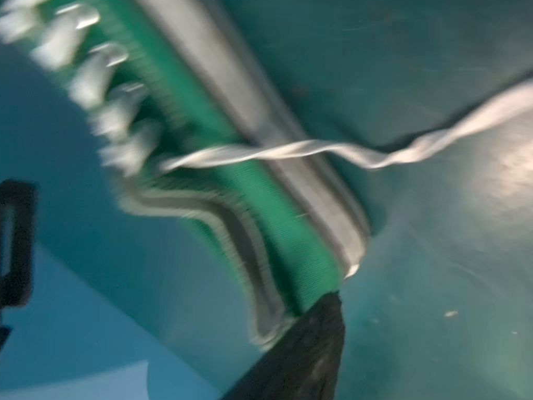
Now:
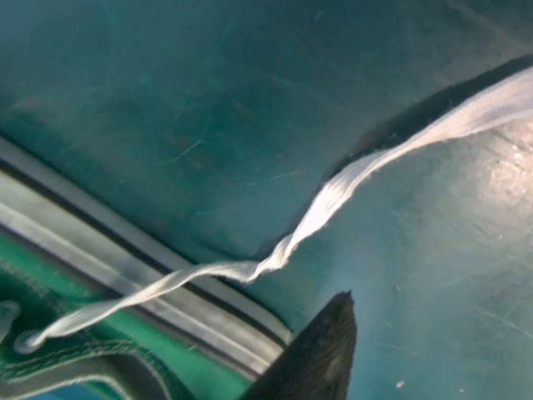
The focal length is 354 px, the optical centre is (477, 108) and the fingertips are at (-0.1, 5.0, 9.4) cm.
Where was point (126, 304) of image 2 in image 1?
[263, 156]
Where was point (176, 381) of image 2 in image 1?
[270, 245]
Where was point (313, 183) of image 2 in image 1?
[497, 83]
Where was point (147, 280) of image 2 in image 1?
[279, 140]
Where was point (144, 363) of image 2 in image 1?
[242, 220]
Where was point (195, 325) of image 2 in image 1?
[308, 195]
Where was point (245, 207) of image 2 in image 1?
[404, 93]
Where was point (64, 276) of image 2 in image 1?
[214, 110]
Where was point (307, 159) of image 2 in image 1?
[509, 57]
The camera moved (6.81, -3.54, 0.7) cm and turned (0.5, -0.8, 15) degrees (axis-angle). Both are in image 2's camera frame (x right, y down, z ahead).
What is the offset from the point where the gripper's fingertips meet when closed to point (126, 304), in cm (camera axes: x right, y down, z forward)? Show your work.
In image 1: (263, 156)
Lens distortion: small
Without the rotation = (263, 156) rotated by (-0.5, 0.8, -15) degrees = (289, 212)
Disparity in x = 289 - 126 = 163 px
Pixels from centre = 289 - 477 = -188 px
Depth = (focal length · move right - pixels from centre · move ahead) / disparity = (354 · 6.81 - (-188) · 0.7) / 163 = (2410.74 - (-131.6)) / 163 = 2542.34 / 163 = 15.6 cm
Right of the camera ≈ -15.5 cm
Down from the camera ≈ 8.1 cm
From the fingertips = (right, down, depth) - fingertips = (-15.5, 8.1, 15.6) - (-0.1, 5.0, 9.4) = (-15.4, 3.1, 6.2) cm
Is that point where the fingertips would close? no
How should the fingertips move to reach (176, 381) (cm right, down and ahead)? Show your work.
In image 1: (270, 245)
Lens distortion: small
Without the rotation = (270, 245) rotated by (-0.5, 0.8, -15) degrees = (318, 296)
Disparity in x = 318 - 176 = 142 px
Pixels from centre = 318 - 477 = -159 px
Depth = (focal length · move right - pixels from centre · move ahead) / disparity = (354 · 6.81 - (-159) · 0.7) / 142 = (2410.74 - (-111.3)) / 142 = 2522.04 / 142 = 17.8 cm
Right of the camera ≈ -15.2 cm
Down from the camera ≈ 12.9 cm
From the fingertips = (right, down, depth) - fingertips = (-15.2, 12.9, 17.8) - (-0.1, 5.0, 9.4) = (-15.1, 7.9, 8.4) cm
Is that point where the fingertips would close? no
